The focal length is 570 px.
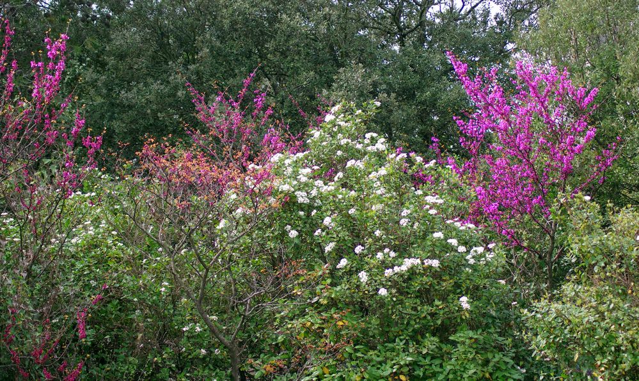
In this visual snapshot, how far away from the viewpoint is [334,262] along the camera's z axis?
5.45 m

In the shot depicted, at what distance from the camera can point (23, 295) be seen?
14.2 feet

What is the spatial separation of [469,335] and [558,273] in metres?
2.57

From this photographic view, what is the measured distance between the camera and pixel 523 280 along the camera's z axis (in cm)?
617

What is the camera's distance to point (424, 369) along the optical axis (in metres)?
4.63

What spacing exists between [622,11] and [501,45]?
6.58 meters

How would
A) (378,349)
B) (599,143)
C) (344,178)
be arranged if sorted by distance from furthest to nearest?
1. (599,143)
2. (344,178)
3. (378,349)

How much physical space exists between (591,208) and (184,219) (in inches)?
133

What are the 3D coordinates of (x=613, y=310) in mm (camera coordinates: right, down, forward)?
(2112, 863, 4094)

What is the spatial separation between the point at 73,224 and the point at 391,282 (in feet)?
9.36

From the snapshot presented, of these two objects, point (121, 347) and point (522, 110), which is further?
point (522, 110)

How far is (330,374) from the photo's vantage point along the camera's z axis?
4.72 meters

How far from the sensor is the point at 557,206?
17.7 feet

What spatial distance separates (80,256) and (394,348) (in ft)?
10.1

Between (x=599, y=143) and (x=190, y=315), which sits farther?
(x=599, y=143)

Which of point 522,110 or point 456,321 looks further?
point 522,110

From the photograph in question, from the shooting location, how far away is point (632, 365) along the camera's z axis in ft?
12.9

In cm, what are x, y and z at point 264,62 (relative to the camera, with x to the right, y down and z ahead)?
(-126, -295, 1308)

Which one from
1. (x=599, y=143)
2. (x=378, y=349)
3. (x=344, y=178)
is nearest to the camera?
(x=378, y=349)

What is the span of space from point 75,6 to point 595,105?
11901 millimetres

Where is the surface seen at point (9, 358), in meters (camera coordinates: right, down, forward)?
(-2.22, 1.20, 4.08)

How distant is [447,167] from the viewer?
6.90 m

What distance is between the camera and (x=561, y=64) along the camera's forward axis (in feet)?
28.0
